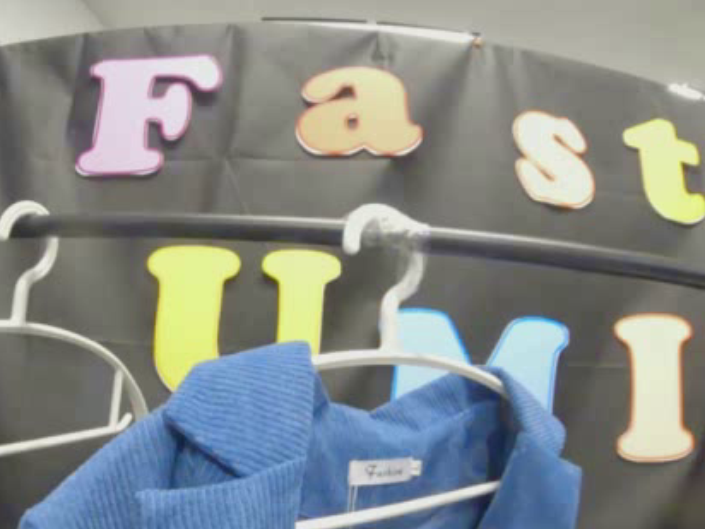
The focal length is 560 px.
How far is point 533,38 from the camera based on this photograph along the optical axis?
108.74 inches

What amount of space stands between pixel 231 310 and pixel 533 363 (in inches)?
21.70

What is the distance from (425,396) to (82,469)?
248 millimetres

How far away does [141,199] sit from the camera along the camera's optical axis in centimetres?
103.0

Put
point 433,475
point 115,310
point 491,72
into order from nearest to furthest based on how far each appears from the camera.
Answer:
point 433,475, point 115,310, point 491,72

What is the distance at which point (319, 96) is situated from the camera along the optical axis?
3.727 feet

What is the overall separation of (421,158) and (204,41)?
1.934 feet

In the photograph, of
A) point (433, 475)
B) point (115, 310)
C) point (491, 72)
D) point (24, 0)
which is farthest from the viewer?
point (24, 0)

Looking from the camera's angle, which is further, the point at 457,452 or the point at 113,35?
the point at 113,35

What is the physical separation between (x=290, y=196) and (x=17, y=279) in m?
0.559

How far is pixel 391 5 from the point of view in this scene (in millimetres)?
2720

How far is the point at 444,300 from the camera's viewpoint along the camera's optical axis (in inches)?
38.16

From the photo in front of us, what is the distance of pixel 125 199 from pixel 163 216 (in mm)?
766

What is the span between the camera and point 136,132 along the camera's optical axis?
3.525 ft

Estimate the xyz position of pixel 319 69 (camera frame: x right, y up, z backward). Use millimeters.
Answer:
(-45, 498, -1166)

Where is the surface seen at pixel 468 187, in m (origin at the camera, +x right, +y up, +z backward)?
(0.233, 0.175, -1.061)

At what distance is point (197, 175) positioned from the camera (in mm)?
1062

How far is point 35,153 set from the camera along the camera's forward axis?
1.027 meters

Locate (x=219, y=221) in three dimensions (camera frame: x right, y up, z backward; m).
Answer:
(-0.082, 0.032, -0.337)

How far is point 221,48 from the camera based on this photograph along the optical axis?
117.0 cm

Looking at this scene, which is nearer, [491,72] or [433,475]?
[433,475]

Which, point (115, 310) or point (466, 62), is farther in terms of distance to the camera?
point (466, 62)

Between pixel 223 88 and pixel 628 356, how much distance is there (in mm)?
1004
